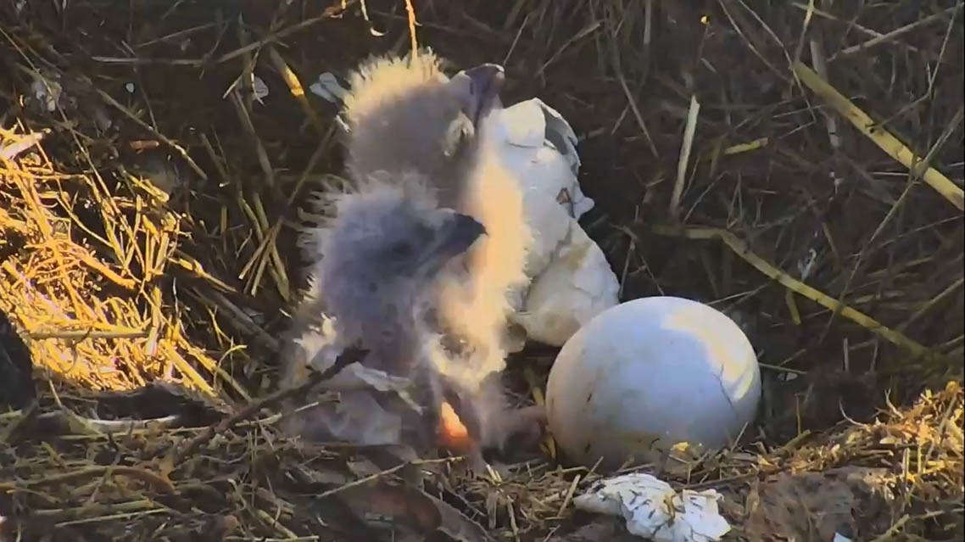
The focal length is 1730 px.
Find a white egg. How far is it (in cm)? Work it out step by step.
Pixel: (652, 382)
Edges: (548, 409), (755, 357)
Size in pixels = sqrt((755 - 548)**2 + (409 - 357)**2) = 213 px
True size ~ 7.2 cm
Distance = focal length * true size / size in pixels = 1730 * 7.2 / 213 = 58.5 cm
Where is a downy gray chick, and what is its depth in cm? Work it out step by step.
Pixel: (466, 184)
Edges: (411, 60), (504, 438)
Size in pixels = sqrt((504 - 411)**2 + (438 - 60)**2) = 389 px
True size ~ 13.7 cm
Distance = focal length * true size / size in pixels = 1730 * 13.7 / 389 = 60.9 cm
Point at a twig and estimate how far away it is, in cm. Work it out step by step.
Pixel: (270, 401)
Edges: (174, 461), (365, 351)
Size in pixels = sqrt((365 - 174)**2 + (461 - 351)**2) = 220 px
True size ~ 6.4 cm
Distance = focal length * true size / size in pixels = 1730 * 6.4 / 220 = 50.3 cm
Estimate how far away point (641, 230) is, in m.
0.68
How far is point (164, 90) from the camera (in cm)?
66.1
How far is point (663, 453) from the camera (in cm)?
56.6
